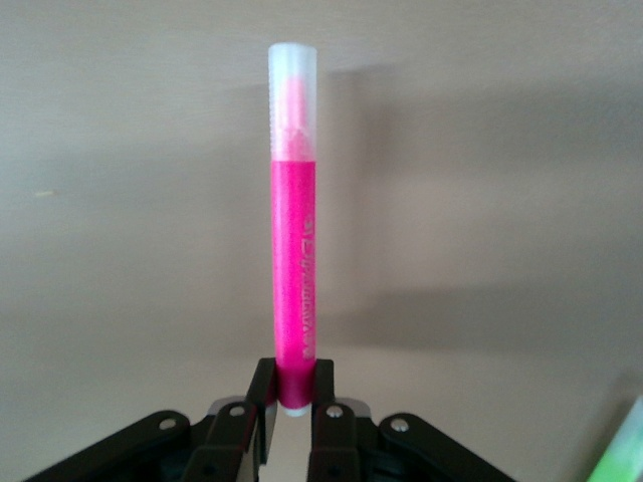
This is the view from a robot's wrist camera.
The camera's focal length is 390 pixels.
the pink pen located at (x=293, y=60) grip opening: 1.4 cm
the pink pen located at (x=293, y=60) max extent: 12.8 cm
